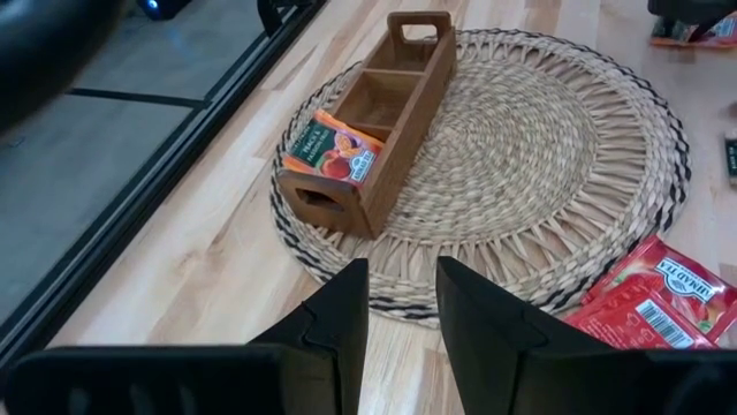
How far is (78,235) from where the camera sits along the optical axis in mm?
1664

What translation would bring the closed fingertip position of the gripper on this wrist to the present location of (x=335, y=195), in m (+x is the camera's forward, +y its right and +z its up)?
(0.171, -0.036, 0.031)

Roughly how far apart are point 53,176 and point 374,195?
2.381 metres

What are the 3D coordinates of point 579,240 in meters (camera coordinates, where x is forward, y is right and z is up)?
(0.276, 0.156, -0.022)

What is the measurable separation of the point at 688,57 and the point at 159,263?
1.824 ft

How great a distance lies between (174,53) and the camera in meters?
2.485

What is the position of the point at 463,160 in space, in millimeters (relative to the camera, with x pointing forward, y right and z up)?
(345, 86, 46)

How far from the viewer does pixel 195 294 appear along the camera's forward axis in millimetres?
326

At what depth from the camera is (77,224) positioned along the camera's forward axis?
1707 millimetres

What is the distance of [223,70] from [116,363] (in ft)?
8.153

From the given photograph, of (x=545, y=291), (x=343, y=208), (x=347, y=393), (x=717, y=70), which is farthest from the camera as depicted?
(x=717, y=70)

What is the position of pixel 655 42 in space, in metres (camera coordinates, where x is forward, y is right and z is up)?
(0.386, 0.299, 0.177)

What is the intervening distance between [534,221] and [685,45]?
0.273 metres

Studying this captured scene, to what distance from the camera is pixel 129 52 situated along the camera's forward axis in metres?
2.651

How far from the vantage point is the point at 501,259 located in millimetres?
280

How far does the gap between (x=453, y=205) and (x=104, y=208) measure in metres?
1.941

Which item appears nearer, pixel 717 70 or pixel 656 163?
pixel 656 163

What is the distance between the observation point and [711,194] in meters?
0.277

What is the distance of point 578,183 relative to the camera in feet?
1.004

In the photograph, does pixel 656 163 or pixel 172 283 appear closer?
pixel 656 163

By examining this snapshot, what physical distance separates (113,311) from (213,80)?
2.146 m

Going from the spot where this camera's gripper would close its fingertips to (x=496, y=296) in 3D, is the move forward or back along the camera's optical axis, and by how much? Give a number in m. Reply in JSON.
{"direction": "back", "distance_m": 0.032}

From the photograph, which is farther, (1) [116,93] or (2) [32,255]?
(1) [116,93]

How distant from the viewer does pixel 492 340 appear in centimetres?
6.8

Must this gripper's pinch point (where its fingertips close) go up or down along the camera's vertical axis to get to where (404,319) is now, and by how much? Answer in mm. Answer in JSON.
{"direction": "down", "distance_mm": 60}

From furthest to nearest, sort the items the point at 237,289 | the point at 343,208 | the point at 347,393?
the point at 237,289 → the point at 343,208 → the point at 347,393

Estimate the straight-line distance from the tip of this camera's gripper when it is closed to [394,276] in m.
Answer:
0.186
